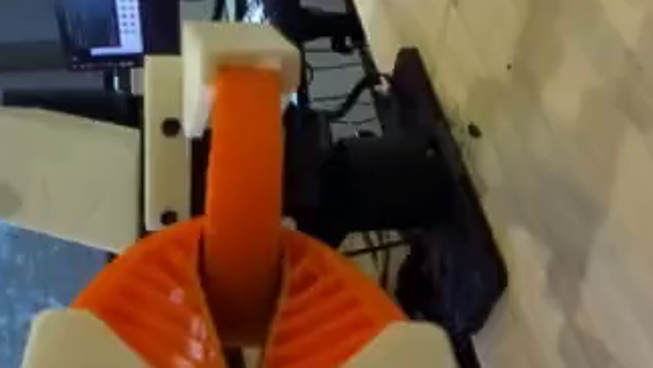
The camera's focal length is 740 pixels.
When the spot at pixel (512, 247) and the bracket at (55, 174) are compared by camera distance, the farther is the spot at pixel (512, 247).
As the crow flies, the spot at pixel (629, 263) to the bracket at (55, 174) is 10 inches.
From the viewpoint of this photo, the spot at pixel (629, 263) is 13 inches away.
